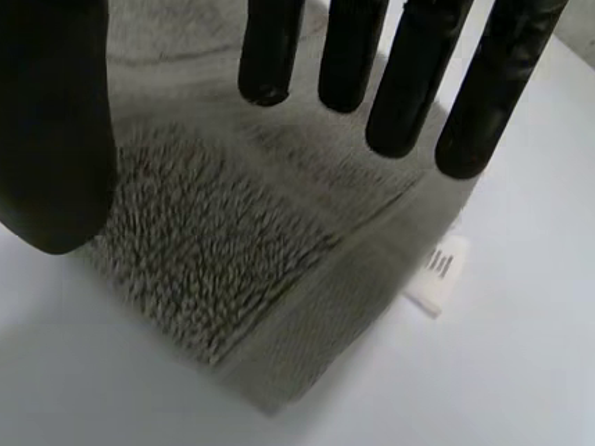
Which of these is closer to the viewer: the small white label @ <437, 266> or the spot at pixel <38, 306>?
Should be the spot at pixel <38, 306>.

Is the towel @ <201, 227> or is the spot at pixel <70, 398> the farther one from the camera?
The farther one is the towel @ <201, 227>.

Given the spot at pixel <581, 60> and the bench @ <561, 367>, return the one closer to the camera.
The bench @ <561, 367> sits closer.

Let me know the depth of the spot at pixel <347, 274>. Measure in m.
The camera is 0.186 m from the spot at pixel <347, 274>.

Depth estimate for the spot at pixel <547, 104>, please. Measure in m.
The camera is 0.405 m from the spot at pixel <547, 104>.

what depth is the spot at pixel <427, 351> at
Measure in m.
I'd say 0.184 m.

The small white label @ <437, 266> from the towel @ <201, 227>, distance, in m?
Looks like 0.097 m.

